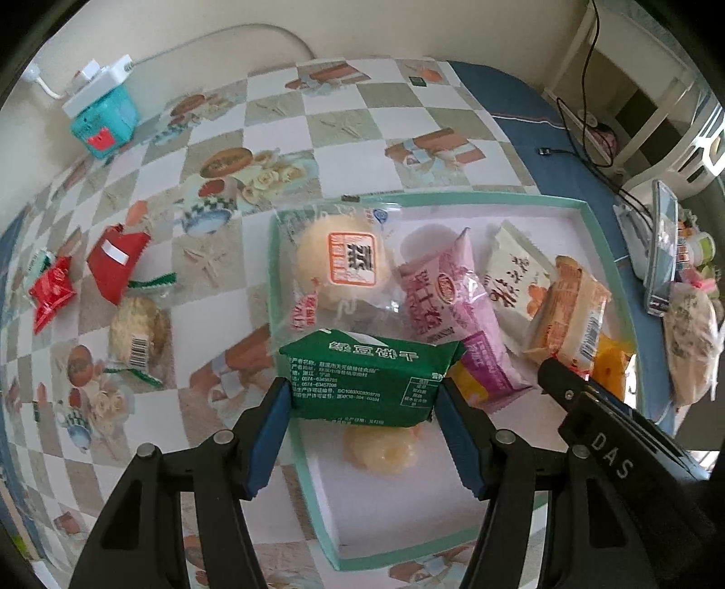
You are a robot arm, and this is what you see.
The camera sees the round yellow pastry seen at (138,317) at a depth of 15 centimeters.
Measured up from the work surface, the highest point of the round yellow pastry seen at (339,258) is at 5 centimeters.
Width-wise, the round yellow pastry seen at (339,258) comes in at 5 centimeters.
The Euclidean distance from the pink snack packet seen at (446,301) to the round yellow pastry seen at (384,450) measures 8 centimeters.
